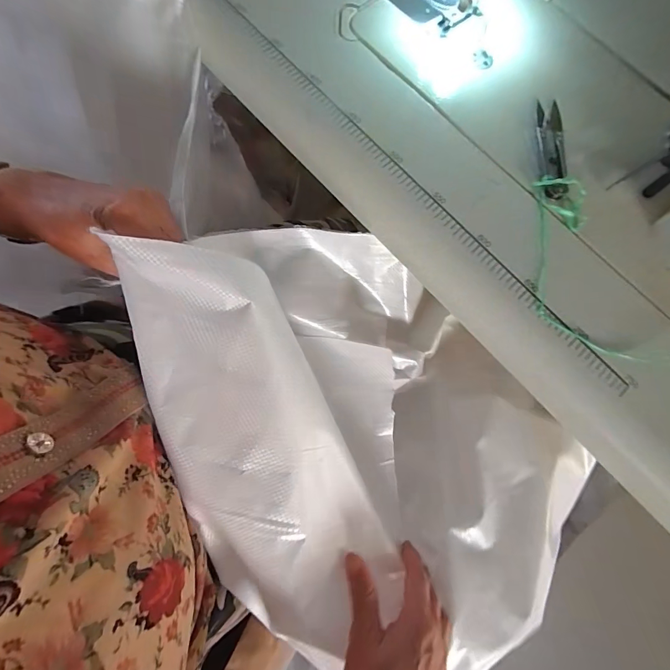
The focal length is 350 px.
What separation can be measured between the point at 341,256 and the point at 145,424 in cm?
21.1

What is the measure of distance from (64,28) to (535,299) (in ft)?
1.75

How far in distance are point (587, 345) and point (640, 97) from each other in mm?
247

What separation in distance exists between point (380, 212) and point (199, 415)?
21.4 cm

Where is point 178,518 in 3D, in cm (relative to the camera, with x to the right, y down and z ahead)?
(-10.0, 11.6, 22.4)

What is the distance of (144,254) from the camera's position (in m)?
0.22

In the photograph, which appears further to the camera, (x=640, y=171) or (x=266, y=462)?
(x=640, y=171)

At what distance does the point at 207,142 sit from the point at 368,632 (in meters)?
0.62

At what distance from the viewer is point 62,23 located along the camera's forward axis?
1.193 ft

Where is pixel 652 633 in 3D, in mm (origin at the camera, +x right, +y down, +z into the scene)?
(335, 315, 373)

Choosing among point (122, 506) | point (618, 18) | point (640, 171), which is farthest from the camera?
point (618, 18)

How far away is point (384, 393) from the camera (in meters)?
0.34

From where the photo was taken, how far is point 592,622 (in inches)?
15.60

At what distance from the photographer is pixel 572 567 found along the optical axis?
435 mm

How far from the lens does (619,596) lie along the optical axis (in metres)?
0.40

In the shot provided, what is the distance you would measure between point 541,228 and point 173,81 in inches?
14.79

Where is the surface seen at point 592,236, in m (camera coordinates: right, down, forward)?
(0.209, -0.080, 0.285)

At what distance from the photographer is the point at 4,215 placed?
23.6 cm

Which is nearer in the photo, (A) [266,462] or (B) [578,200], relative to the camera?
(A) [266,462]

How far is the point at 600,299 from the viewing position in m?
0.28

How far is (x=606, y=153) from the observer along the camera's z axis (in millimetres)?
301

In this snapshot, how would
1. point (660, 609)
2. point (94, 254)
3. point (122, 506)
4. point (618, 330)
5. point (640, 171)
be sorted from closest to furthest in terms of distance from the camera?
point (122, 506) → point (94, 254) → point (618, 330) → point (640, 171) → point (660, 609)

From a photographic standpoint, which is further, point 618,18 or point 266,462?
point 618,18
